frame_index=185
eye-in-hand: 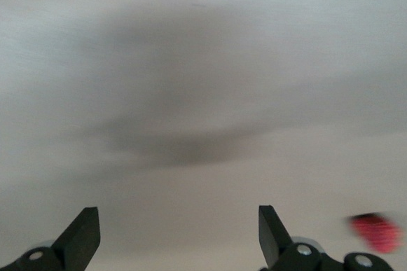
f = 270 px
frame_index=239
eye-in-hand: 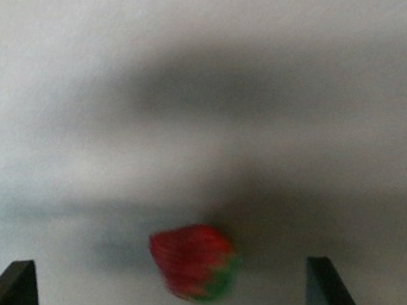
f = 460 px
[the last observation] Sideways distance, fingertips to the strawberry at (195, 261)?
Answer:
The side-to-side move that centers the gripper on the strawberry at (195, 261) is 8 mm to the right.
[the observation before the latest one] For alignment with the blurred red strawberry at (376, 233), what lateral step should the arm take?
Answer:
Taken left-right from the claw, the blurred red strawberry at (376, 233) is located 176 mm to the right.
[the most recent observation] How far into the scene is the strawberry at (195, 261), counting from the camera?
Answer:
The distance between the lens and the strawberry at (195, 261) is 198 mm.
